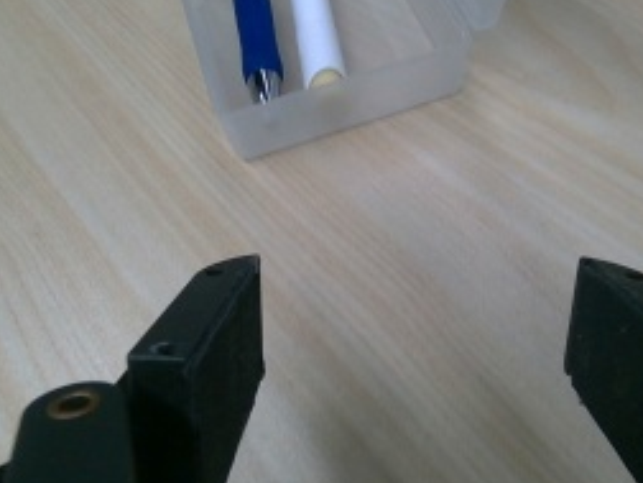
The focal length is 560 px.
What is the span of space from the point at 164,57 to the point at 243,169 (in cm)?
5.6

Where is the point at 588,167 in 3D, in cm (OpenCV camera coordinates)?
(7.2, -2.0, 14.4)

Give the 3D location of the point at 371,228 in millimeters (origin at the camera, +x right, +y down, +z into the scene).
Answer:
(13, -3, 145)

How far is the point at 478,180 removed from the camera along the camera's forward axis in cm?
14.8

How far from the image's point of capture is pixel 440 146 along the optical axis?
0.507ft

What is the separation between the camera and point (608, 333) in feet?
0.27

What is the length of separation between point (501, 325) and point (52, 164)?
0.449 feet

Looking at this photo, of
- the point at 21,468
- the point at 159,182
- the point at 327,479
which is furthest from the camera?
the point at 159,182

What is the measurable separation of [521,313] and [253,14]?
11.8 cm

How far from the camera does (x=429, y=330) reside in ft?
0.43

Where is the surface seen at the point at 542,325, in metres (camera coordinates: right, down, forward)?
(0.052, 0.020, 0.126)

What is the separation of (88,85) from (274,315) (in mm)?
105

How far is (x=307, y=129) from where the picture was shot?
0.512 feet

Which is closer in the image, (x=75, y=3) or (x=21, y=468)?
(x=21, y=468)

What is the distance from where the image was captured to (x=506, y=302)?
13.0cm

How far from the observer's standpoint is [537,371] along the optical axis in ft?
0.40

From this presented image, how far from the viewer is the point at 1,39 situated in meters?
0.20

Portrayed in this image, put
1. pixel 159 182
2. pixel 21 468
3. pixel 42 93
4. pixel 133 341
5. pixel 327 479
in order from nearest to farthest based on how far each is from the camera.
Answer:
pixel 21 468 < pixel 327 479 < pixel 133 341 < pixel 159 182 < pixel 42 93

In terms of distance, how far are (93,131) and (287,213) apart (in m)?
0.07

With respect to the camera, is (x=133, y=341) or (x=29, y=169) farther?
(x=29, y=169)

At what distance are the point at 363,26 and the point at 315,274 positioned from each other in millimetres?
89

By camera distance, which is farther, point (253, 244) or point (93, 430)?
point (253, 244)

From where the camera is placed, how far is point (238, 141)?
15.3 centimetres
